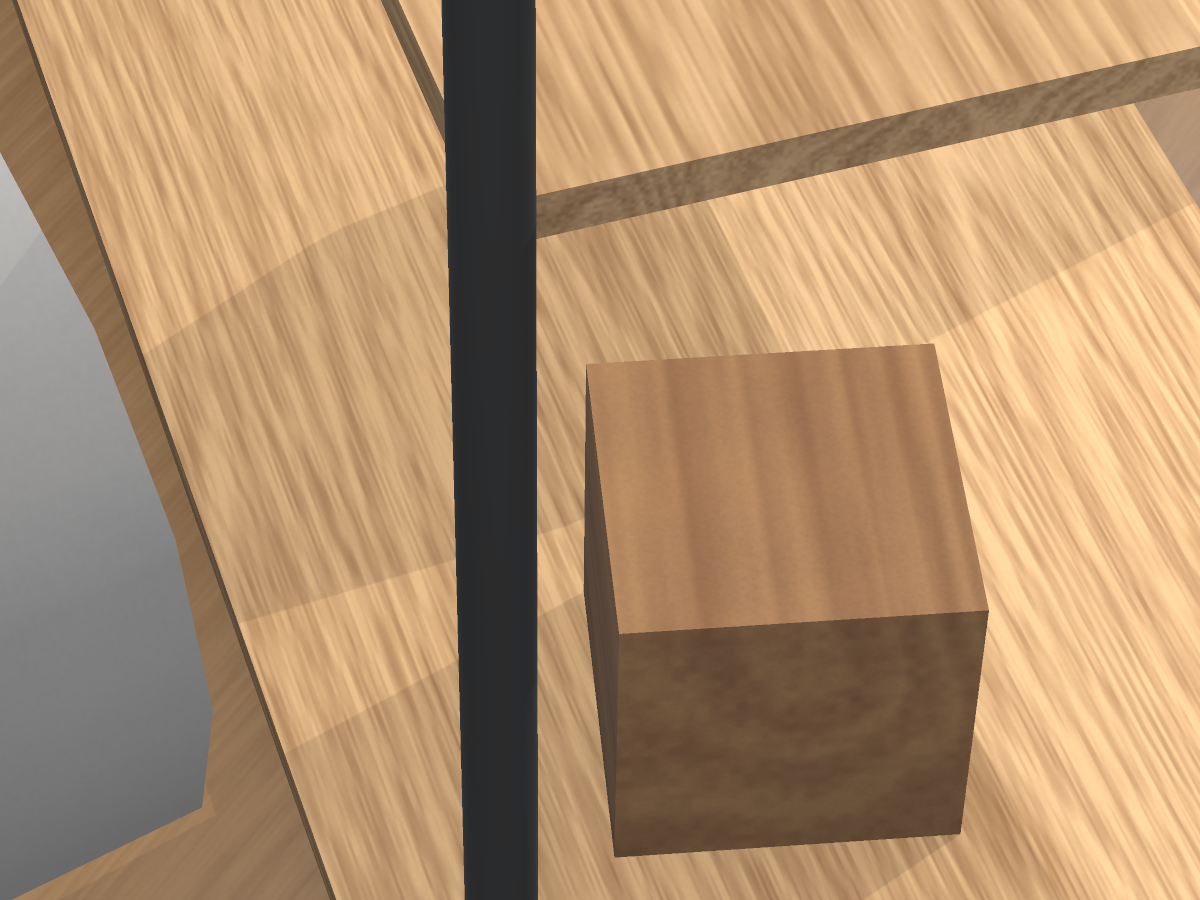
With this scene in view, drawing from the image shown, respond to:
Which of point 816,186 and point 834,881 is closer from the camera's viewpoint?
point 834,881

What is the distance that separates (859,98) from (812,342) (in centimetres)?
29.4

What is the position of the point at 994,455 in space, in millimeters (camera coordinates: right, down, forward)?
(67, 1, 671)

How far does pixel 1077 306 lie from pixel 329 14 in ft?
0.505

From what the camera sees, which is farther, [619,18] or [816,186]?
[816,186]

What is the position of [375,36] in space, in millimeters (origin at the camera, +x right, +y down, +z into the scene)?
(-42, -77, 741)

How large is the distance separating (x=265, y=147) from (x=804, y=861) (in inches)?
7.25

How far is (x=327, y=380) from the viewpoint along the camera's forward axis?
681 millimetres

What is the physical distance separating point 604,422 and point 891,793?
72mm

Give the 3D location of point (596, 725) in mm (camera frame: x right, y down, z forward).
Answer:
(-1, 44, 631)

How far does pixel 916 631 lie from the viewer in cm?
57.9

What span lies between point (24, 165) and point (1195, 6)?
1.184 ft

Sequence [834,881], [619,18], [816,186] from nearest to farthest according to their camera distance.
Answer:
[619,18] < [834,881] < [816,186]

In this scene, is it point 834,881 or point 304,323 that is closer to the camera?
point 834,881

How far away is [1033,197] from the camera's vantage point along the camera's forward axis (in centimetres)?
71.3

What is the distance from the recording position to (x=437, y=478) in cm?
66.6

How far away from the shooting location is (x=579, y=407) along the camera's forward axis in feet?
2.222

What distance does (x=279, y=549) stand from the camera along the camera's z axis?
2.149 feet

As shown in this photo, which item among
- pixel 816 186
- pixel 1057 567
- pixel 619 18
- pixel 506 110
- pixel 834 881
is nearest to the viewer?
pixel 506 110

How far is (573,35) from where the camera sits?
0.400 m

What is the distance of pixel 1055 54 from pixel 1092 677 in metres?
0.253

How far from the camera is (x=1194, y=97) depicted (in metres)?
0.740

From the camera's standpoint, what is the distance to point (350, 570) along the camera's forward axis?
0.652m
